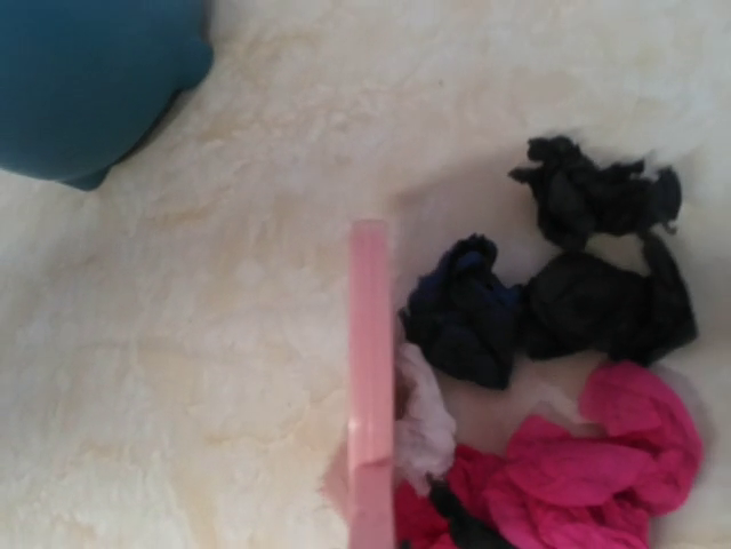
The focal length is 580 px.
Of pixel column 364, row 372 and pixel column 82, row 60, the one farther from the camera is pixel column 82, row 60.
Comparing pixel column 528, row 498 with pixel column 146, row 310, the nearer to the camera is pixel column 528, row 498.
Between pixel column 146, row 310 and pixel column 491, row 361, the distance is 21 centimetres.
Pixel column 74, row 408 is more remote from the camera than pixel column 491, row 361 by 14 centimetres.
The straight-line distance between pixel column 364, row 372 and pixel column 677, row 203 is 12 centimetres.
